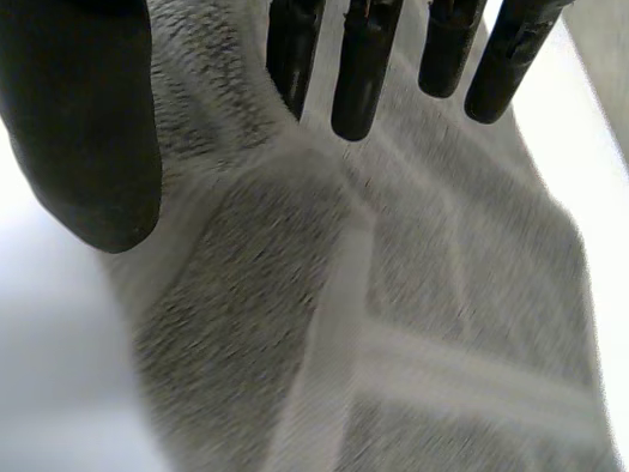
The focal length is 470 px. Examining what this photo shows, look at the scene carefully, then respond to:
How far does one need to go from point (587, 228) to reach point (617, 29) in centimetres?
39.3

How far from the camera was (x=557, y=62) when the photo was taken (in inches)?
23.29

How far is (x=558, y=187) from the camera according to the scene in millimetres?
426

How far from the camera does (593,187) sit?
1.609 feet

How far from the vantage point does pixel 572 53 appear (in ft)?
2.18

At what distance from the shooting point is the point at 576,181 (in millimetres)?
463

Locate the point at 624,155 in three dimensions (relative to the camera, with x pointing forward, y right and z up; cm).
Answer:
(61.6, 40.2, 10.5)

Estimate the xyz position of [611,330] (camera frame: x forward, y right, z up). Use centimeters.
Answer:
(38.3, 23.6, -7.5)

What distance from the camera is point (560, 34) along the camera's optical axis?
0.66 metres

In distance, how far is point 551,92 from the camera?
0.53 meters

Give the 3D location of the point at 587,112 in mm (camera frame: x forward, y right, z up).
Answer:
(593, 342, 156)

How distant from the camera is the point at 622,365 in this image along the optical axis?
1.216 ft

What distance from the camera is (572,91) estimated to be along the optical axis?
58.4 centimetres
